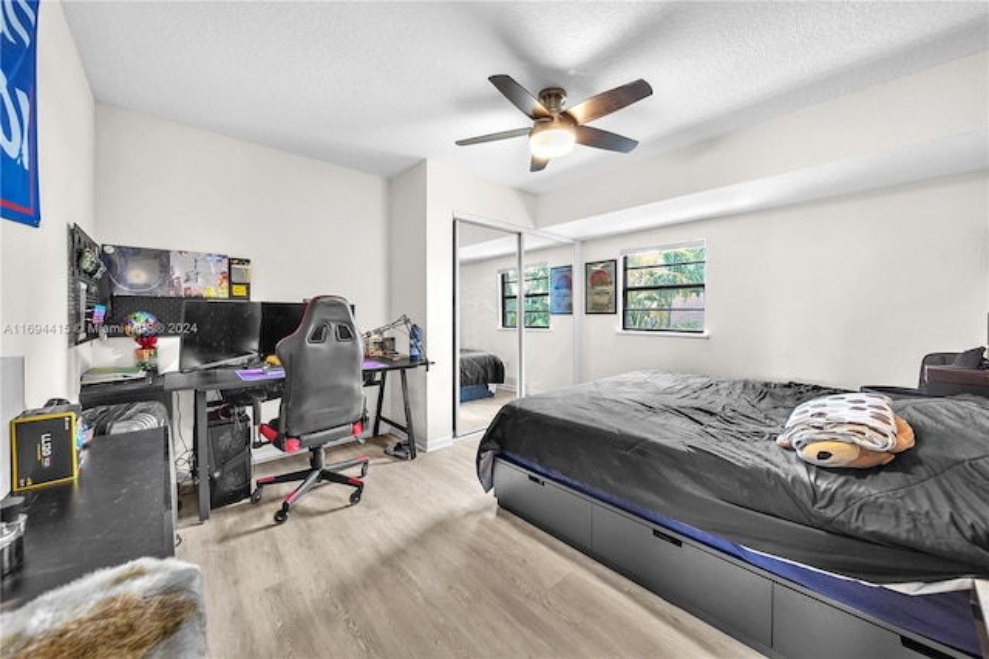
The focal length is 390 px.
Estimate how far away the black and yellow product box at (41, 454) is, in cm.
105.2
